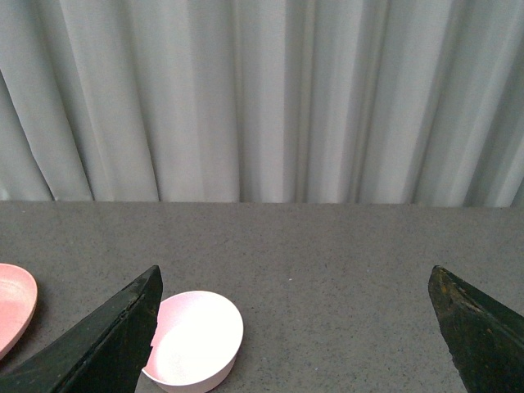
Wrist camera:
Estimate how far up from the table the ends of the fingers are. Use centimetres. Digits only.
29.2
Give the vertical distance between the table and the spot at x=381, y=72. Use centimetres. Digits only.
25.7
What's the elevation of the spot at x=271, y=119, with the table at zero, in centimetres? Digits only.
17.6
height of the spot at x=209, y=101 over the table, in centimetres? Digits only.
21.5
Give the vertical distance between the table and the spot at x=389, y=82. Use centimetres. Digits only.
24.0
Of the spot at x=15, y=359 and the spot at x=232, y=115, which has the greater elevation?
spot at x=232, y=115
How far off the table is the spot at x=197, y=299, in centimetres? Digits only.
3.4
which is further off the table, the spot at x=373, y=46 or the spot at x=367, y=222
spot at x=373, y=46
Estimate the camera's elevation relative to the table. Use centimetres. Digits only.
36.3
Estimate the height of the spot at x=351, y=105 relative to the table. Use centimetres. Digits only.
20.3
